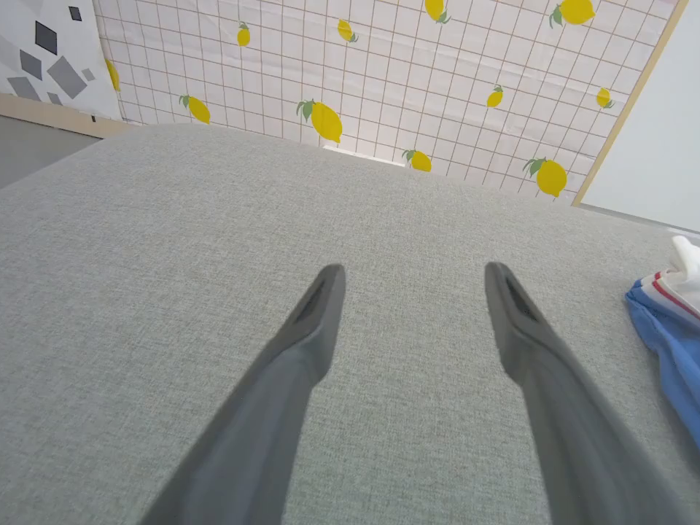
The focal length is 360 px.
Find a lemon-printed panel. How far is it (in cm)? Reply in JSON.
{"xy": [408, 72], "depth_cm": 79.6}
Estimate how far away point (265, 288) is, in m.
0.221
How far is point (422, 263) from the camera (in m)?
0.264
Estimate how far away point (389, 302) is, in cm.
22.8
